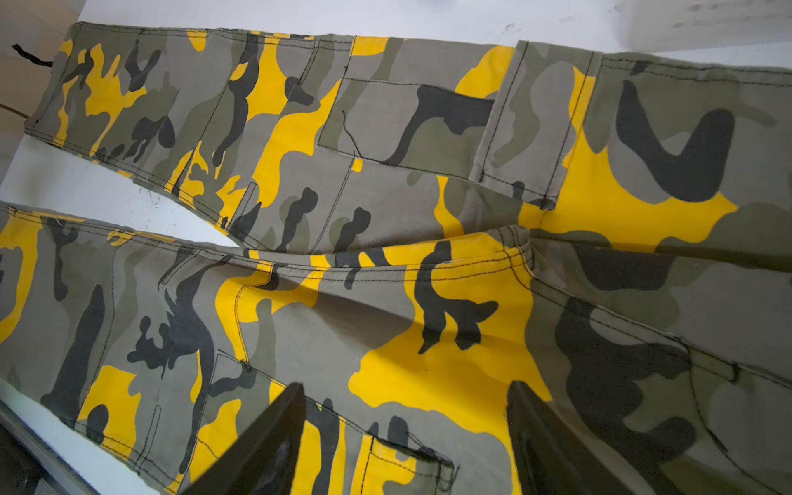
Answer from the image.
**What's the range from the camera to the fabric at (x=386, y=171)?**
233 millimetres

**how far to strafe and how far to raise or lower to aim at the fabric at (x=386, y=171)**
left: 11 millimetres, up: 31 millimetres

